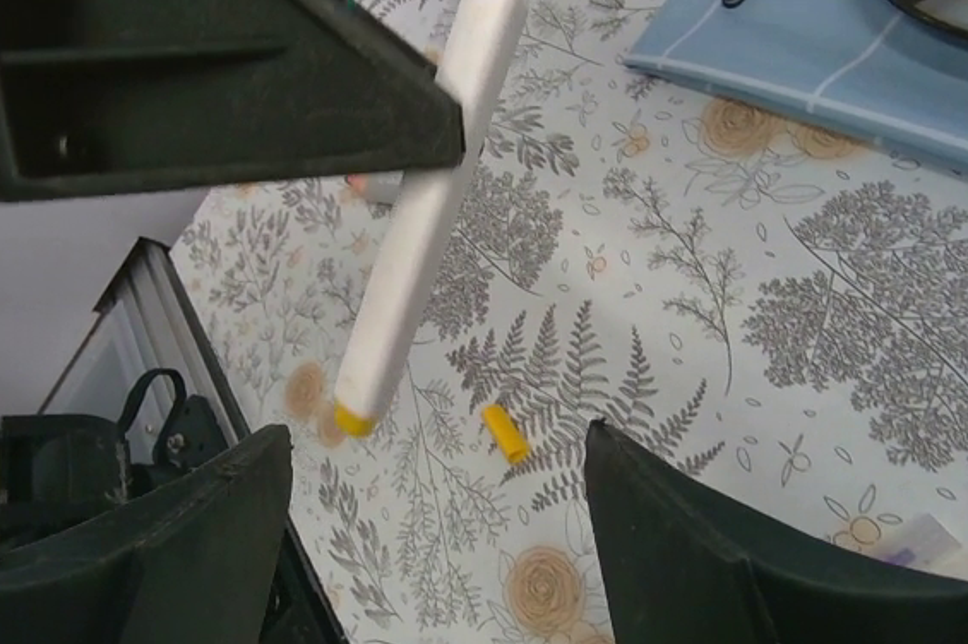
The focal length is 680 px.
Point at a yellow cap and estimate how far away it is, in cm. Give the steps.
Location: (514, 447)
Opposite edges: (489, 407), (522, 459)
Apparent span = √((522 − 489)² + (459 − 407)²) = 62 px
Physical span ≈ 3.1 cm
Distance = focal length × physical span / apparent span = 680 × 3.1 / 62 = 34.0 cm
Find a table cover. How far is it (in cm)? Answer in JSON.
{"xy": [735, 281], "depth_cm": 29.2}
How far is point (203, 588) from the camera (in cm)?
9.5
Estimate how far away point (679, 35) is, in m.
0.33
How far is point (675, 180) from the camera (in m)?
0.32
